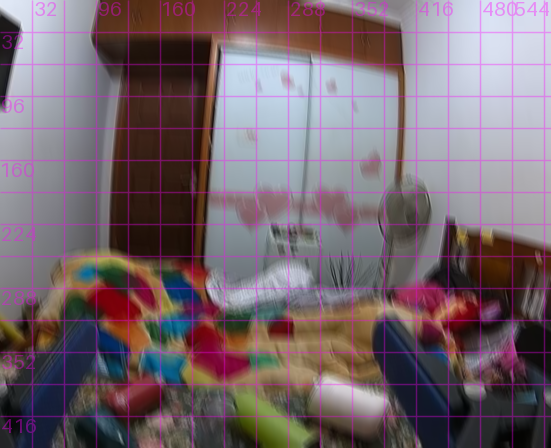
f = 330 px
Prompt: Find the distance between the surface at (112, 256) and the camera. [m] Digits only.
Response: 1.18

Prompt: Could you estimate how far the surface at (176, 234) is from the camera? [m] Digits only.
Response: 2.96

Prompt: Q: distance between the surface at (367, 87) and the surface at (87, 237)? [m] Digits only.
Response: 2.67

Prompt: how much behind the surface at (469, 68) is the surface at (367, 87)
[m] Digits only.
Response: 0.84

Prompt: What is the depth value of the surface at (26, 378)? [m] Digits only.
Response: 0.06

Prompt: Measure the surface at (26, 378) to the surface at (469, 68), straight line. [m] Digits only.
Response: 2.22

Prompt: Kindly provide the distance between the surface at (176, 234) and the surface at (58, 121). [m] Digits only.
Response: 1.51

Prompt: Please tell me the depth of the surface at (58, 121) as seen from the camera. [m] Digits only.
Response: 1.79

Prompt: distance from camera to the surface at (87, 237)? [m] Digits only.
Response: 2.51

